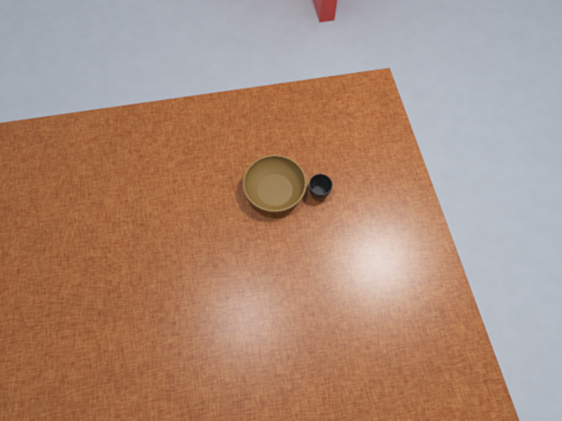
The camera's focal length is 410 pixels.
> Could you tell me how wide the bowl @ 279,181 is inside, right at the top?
12 cm
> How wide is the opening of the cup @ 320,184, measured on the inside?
5 cm
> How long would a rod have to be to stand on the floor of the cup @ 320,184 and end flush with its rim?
4 cm
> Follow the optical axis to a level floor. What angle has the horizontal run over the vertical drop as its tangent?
24 deg
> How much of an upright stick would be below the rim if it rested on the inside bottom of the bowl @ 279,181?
3 cm
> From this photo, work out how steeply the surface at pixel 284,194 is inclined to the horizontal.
0 deg
